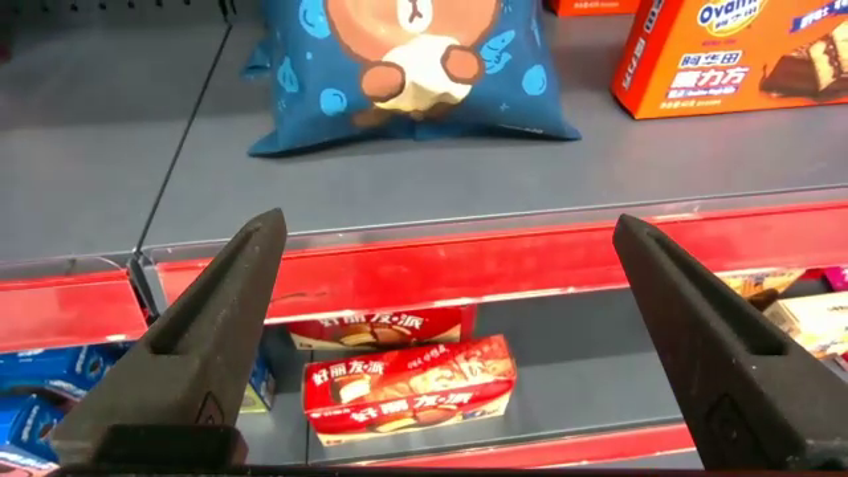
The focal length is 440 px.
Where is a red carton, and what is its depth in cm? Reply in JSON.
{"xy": [403, 384], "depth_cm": 47.2}
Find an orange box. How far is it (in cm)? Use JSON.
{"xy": [736, 53], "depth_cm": 26.0}
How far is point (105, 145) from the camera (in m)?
0.284
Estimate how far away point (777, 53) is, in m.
0.263
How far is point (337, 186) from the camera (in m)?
0.251
